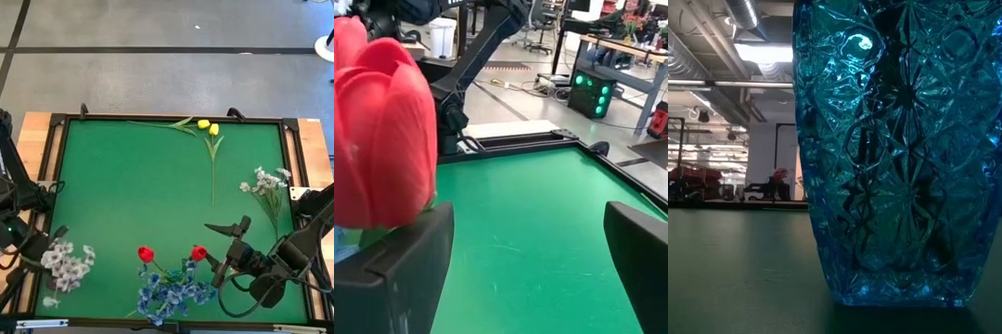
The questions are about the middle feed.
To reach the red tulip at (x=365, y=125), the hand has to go left.
